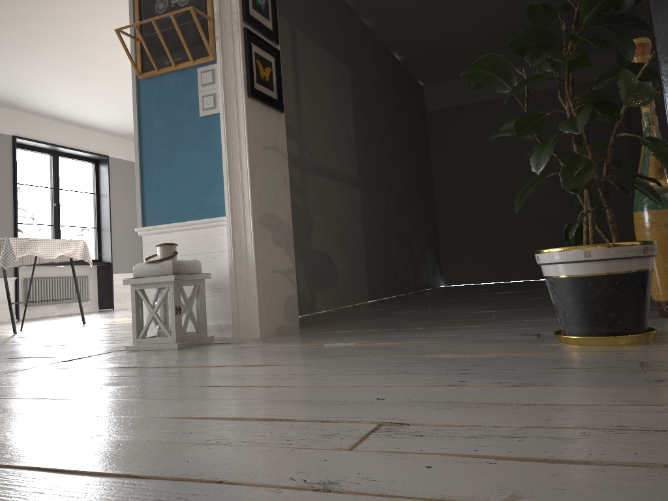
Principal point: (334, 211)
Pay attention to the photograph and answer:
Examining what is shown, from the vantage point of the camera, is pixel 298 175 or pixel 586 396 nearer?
pixel 586 396

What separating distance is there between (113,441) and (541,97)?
8038mm

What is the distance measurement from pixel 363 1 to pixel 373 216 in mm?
2177

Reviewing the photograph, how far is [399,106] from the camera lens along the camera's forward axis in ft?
23.9

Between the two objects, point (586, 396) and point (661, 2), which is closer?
point (586, 396)

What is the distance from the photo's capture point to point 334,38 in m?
5.40

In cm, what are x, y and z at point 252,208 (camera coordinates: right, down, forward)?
(-39, -1, 278)

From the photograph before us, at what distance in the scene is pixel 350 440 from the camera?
3.04ft

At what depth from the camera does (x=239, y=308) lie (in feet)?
9.02

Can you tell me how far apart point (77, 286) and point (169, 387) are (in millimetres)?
4267

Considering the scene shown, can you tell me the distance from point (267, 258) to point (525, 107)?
1.44m

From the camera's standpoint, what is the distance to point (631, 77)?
153cm

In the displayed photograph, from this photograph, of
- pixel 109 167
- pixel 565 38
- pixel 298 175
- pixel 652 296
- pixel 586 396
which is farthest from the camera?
pixel 109 167

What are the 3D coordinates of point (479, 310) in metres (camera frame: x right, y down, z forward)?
(0.85, 0.58, 3.37)

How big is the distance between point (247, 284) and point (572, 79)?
1664mm

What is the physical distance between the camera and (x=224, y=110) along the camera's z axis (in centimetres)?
285

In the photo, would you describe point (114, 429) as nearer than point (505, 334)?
Yes

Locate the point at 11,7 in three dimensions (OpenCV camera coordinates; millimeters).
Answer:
(-3027, -1910, 5416)

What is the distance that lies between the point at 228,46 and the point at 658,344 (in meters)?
2.26

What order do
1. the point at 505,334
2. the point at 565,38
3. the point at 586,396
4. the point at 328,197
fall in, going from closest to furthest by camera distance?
the point at 586,396 < the point at 565,38 < the point at 505,334 < the point at 328,197

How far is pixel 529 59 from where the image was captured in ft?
5.85

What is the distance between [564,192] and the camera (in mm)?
7869

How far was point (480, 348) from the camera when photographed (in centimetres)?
181
